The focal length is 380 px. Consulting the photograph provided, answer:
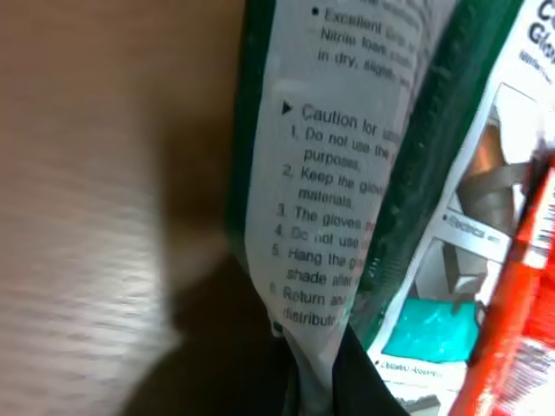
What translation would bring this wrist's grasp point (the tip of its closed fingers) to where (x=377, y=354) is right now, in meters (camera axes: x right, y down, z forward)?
(0.022, 0.009, 0.012)

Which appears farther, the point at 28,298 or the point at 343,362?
the point at 28,298

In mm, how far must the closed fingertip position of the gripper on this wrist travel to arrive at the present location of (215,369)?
56

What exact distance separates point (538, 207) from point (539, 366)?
2.06 inches

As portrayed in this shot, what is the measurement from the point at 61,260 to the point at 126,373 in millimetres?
44

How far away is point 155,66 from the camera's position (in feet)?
0.388

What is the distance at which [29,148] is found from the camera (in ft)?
0.385

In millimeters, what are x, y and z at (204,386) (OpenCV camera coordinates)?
(-26, 64, 137)

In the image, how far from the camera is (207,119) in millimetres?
123

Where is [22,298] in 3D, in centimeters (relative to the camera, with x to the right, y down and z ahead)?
(-7.9, 2.8, 12.4)

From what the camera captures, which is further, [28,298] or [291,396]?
[28,298]

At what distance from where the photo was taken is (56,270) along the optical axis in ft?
0.407

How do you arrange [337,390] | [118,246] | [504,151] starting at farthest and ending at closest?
[118,246] → [504,151] → [337,390]

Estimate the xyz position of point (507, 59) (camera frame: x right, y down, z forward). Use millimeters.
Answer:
(65, -42, 101)

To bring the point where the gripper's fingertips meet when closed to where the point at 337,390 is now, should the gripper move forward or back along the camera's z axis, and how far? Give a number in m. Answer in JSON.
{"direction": "back", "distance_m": 0.032}

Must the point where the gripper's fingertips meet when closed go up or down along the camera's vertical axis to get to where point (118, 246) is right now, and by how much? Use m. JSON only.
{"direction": "up", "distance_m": 0.021}

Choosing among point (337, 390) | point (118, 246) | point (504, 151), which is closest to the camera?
point (337, 390)

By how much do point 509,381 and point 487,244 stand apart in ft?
0.158

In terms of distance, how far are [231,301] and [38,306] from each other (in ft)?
0.198

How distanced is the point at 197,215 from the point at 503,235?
0.319 feet

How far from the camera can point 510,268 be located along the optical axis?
0.364 feet

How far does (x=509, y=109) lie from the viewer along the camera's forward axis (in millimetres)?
103

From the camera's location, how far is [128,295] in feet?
0.421

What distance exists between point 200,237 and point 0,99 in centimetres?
6.9

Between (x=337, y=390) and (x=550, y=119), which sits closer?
(x=337, y=390)

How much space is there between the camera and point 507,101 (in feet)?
0.337

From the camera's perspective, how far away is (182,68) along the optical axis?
119 millimetres
